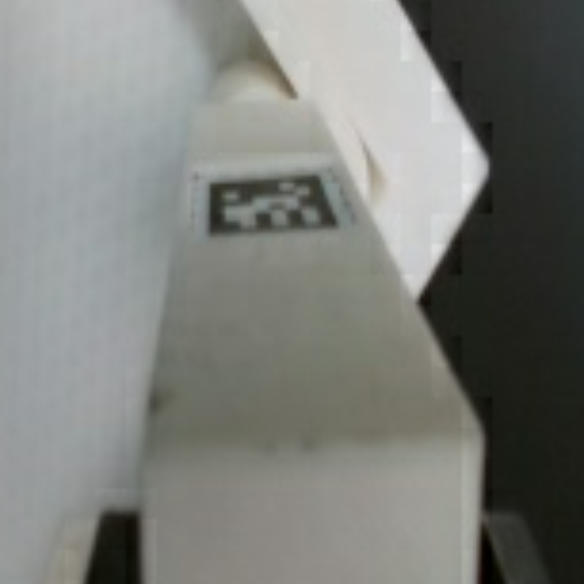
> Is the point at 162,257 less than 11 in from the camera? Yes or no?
yes
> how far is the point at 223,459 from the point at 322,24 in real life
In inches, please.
4.1 in
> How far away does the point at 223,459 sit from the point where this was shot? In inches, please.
2.6 in
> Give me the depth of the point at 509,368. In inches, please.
8.5 in
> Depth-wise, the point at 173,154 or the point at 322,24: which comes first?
the point at 322,24
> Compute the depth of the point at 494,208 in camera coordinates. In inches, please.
8.0 in
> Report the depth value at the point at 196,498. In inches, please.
2.6 in
